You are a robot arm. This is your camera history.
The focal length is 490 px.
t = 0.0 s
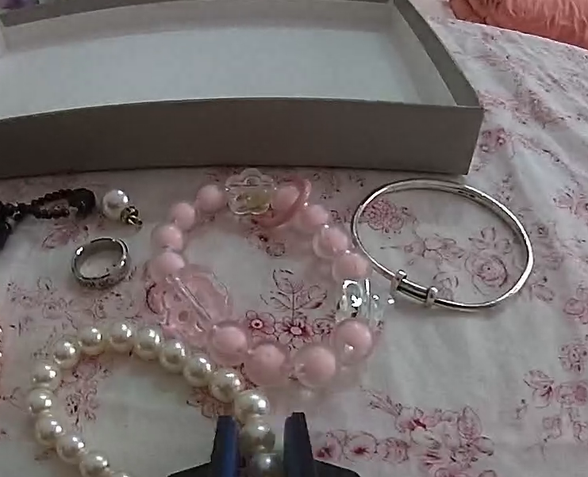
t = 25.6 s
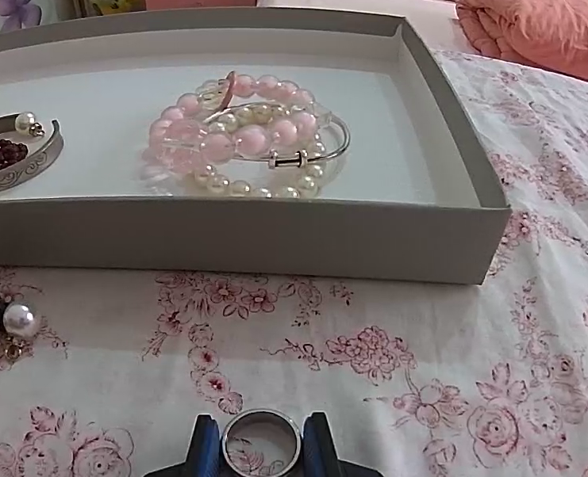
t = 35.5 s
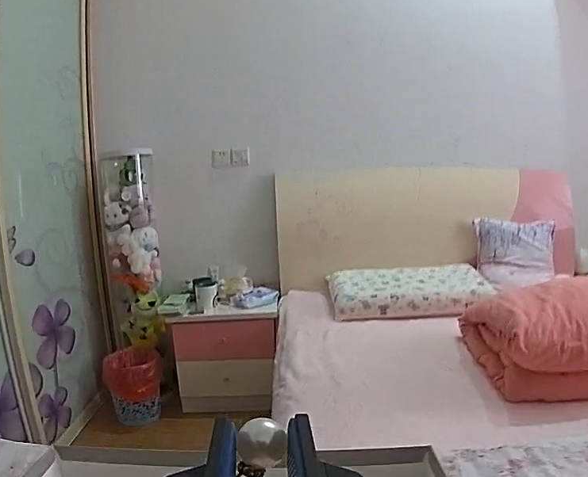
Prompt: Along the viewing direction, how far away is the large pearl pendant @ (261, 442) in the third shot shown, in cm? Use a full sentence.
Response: The camera sees the large pearl pendant @ (261, 442) in the third shot shown at a depth of 11.5 centimetres.

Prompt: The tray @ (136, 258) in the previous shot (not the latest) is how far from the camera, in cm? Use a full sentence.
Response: Relative to the camera, the tray @ (136, 258) in the previous shot (not the latest) sits at a depth of 15.7 centimetres.

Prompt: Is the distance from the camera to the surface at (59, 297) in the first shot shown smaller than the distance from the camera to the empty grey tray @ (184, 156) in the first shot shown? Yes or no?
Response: yes

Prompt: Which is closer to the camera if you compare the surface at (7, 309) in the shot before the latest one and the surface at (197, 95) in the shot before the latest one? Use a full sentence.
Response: Of the surface at (7, 309) in the shot before the latest one and the surface at (197, 95) in the shot before the latest one, the one in front from the camera's view is the surface at (7, 309) in the shot before the latest one.

